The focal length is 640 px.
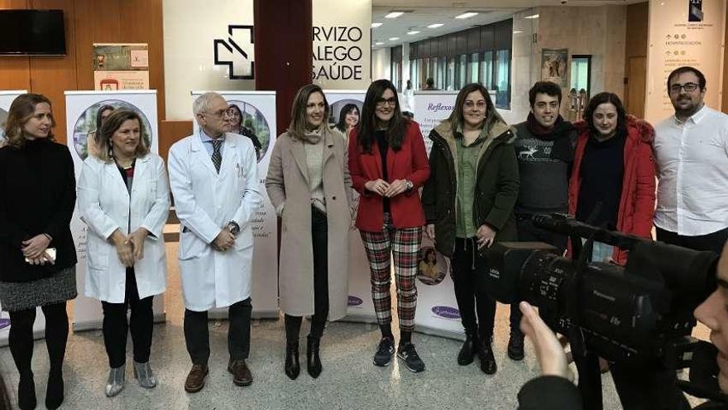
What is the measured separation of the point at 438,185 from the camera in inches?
137

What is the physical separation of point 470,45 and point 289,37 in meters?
13.6

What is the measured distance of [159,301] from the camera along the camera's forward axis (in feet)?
13.9

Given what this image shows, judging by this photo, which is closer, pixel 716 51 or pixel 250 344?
pixel 250 344

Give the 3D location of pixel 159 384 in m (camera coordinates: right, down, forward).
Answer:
(-1.06, 0.93, 3.34)

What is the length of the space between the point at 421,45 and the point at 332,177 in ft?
60.3

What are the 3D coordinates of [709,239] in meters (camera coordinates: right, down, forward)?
(1.76, 0.18, 3.28)

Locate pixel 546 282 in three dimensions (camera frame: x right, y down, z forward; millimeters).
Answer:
(354, 151, 1247)

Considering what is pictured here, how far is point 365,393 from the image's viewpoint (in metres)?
3.25

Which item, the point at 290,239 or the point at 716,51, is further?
the point at 716,51

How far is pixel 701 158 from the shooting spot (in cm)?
324

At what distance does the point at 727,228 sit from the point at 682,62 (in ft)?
23.1

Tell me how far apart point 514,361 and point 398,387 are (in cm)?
74

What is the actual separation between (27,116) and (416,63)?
773 inches

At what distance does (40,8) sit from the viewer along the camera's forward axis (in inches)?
317

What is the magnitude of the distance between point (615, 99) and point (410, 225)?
4.03ft

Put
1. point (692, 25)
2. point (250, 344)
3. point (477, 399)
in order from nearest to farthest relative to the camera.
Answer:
point (477, 399) < point (250, 344) < point (692, 25)

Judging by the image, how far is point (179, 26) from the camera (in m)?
8.13

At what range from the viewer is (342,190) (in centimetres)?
341

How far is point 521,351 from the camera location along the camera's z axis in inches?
144

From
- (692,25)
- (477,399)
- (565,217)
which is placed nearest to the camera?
(565,217)

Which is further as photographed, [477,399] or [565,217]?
[477,399]

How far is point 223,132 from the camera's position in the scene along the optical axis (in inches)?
130
